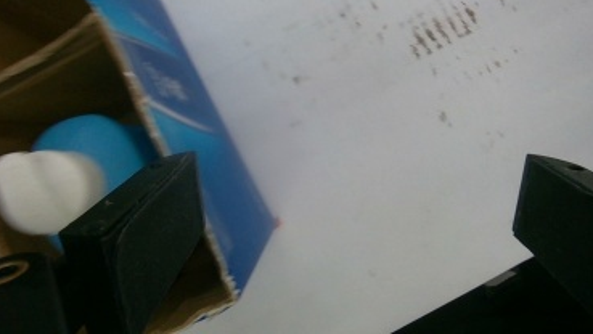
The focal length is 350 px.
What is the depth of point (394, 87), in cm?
33.2
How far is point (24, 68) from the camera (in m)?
0.164
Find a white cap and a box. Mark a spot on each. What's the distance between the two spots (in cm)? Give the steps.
White cap: at (47, 183), depth ≈ 12.9 cm
Box: at (79, 58), depth ≈ 18.3 cm
Offset in the image plane ≈ 6.5 cm
Depth offset = 18.3 − 12.9 = 5.4 cm
Straight-line distance = √(offset in the image plane² + depth offset²) = √(6.5² + 5.4²) = 8.5 cm
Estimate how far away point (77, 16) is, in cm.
30.2
